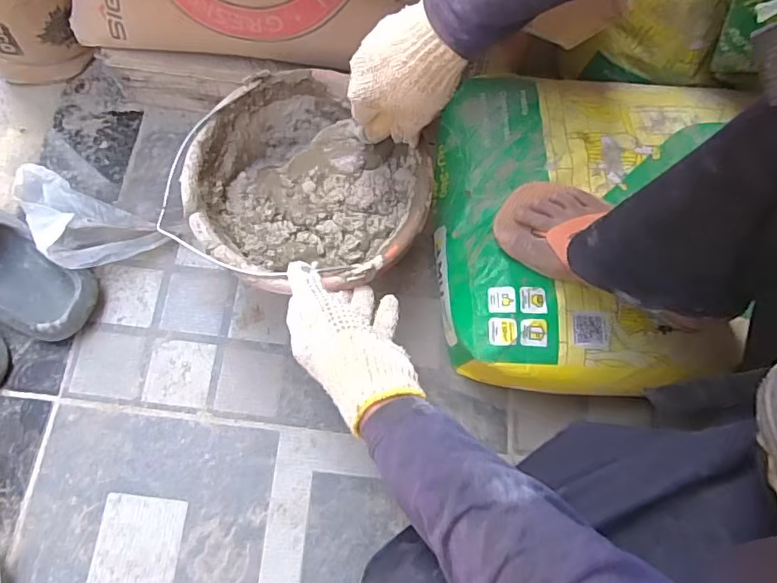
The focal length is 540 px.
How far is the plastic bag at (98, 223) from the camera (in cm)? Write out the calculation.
Opposite edges: (16, 172), (160, 246)
Actual span ≈ 19.3 cm
Apparent span = sqrt((160 - 16)^2 + (246 - 172)^2) = 162 px
Depth = focal length * actual span / apparent span = 540 * 19.3 / 162 = 64.3 cm
